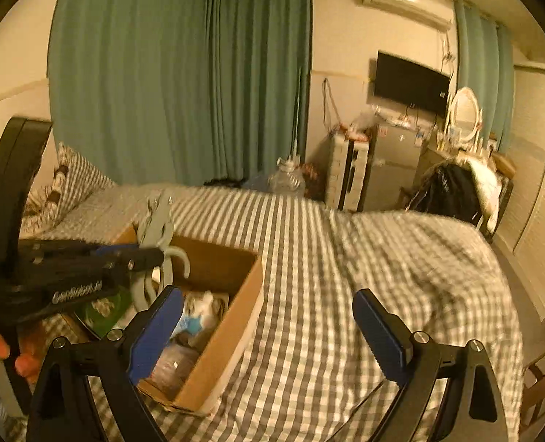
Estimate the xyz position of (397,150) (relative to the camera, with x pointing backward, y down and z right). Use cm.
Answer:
(-146.4, -54.0, 94.8)

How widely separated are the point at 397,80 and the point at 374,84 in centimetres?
22.5

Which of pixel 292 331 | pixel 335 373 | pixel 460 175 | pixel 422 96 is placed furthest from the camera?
pixel 422 96

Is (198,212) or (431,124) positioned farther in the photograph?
(431,124)

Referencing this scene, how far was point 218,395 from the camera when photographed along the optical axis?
0.612 feet

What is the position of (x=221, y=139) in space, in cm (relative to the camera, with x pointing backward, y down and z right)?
(-209.8, -80.7, -50.1)

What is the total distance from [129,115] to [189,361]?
1308mm

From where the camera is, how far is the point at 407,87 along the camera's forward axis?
1.44 meters

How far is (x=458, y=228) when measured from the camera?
1.395 feet

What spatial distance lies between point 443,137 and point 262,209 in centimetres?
192.0

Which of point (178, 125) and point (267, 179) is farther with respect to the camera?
point (267, 179)

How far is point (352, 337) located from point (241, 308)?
17.3 cm

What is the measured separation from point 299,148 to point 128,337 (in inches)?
84.56

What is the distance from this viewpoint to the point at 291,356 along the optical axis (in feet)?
0.82

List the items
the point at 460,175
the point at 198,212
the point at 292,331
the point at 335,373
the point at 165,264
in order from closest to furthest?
the point at 165,264 → the point at 335,373 → the point at 292,331 → the point at 198,212 → the point at 460,175

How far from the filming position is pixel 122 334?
0.208 ft

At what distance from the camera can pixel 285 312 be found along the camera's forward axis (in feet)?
1.01

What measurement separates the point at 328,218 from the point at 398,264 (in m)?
0.20

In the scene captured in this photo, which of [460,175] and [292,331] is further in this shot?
[460,175]

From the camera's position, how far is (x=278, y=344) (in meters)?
0.26

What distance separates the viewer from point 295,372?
0.766 ft

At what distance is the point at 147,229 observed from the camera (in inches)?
6.81

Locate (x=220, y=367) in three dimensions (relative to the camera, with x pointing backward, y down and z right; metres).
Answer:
(-0.177, 0.138, -0.049)
